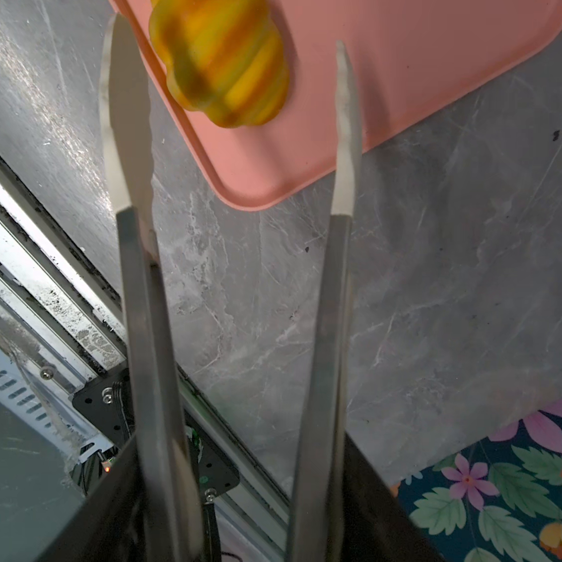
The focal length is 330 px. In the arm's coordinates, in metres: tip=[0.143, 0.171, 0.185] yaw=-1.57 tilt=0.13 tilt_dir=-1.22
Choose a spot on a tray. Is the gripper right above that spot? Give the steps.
Tray: at (435, 29)
Where the gripper would land: (204, 222)
Error right in the picture ≈ 0.157 m
Error up in the picture ≈ 0.122 m
Picture right, in the arm's axes = (cos(yaw), sin(yaw)) = (cos(-1.57), sin(-1.57)) = (0.001, -1.000)
Picture up, in the arm's axes = (-sin(yaw), cos(yaw)) = (1.000, 0.001)
Move = error right · picture right + error up · picture up = 0.157 · (0.001, -1.000) + 0.122 · (1.000, 0.001) = (0.122, -0.157) m
Goal = tip + move = (0.143, 0.171) + (0.122, -0.157) = (0.265, 0.014) m
Length of the move = √(0.122² + (-0.157)²) = 0.199 m
Lined up (within 0.02 m)? 0.199 ≥ 0.02, so no
